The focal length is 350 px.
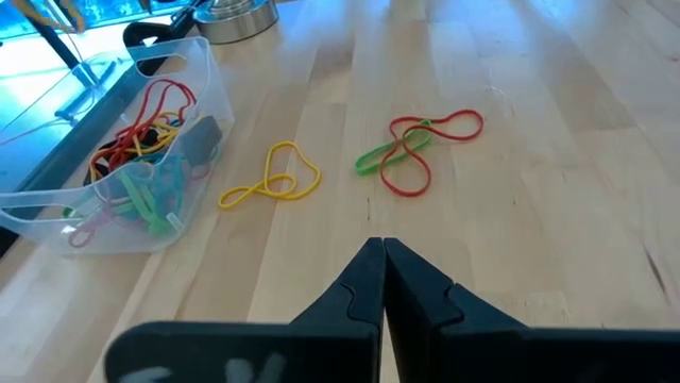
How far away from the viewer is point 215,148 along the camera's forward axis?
322 millimetres

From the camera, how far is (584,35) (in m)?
0.36

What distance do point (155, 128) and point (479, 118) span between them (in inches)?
12.11

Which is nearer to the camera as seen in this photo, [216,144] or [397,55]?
[216,144]

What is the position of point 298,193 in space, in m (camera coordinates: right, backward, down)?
(-0.036, -0.275, -0.002)

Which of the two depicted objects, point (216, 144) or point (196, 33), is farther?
point (196, 33)

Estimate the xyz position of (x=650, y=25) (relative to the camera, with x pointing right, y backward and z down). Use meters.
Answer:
(0.313, -0.347, -0.174)

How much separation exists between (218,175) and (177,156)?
4.8 cm

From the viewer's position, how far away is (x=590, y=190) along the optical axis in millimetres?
231

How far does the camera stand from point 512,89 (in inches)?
12.46

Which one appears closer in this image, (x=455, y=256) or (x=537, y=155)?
(x=455, y=256)

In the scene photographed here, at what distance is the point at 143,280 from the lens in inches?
9.60

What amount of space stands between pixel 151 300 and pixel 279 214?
10.4cm

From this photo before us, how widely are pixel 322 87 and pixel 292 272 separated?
22.3 cm

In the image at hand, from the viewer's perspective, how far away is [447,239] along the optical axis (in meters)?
0.22

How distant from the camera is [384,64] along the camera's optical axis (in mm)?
384

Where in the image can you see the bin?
(117, 160)

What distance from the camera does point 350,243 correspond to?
0.23 m
